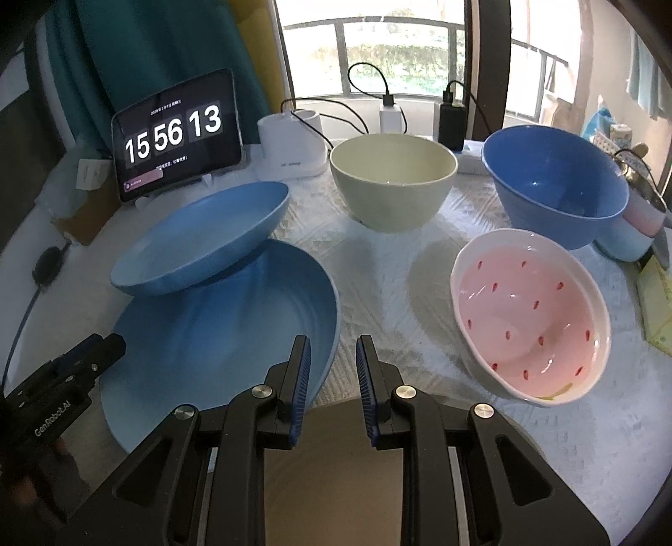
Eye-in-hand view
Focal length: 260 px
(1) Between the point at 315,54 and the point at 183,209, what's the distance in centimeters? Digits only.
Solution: 177.0
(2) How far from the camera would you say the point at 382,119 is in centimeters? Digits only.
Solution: 27.4
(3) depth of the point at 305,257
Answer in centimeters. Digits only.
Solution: 18.6
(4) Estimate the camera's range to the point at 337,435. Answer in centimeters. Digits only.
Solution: 12.9
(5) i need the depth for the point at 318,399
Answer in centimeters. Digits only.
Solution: 15.0
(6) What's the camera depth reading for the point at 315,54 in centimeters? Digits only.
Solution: 130.7
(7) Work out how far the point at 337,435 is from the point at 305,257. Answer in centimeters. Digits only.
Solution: 12.2
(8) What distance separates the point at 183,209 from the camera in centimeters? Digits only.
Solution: 27.7
